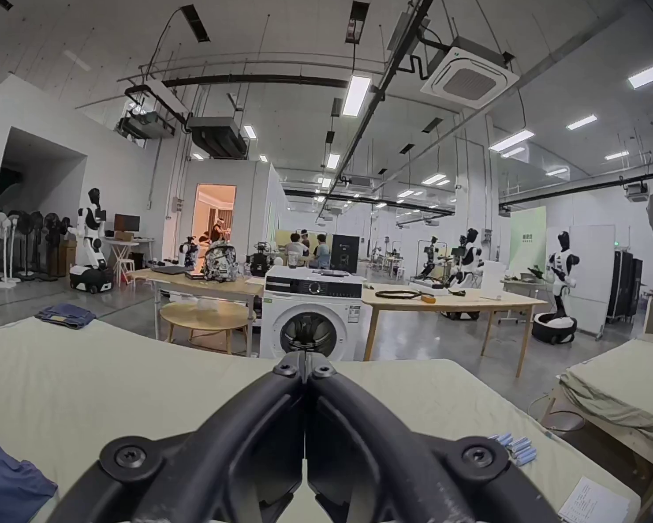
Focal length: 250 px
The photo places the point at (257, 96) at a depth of 20.0 ft.
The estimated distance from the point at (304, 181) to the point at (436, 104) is 16.9 ft.
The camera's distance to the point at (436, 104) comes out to 18.7 ft.
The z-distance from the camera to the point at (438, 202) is 27.1 ft.
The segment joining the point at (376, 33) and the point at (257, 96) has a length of 13.3 ft.
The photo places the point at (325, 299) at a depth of 4.8 ft.
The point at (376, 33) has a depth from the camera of 11.5 ft.
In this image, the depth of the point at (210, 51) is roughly 12.9 ft.
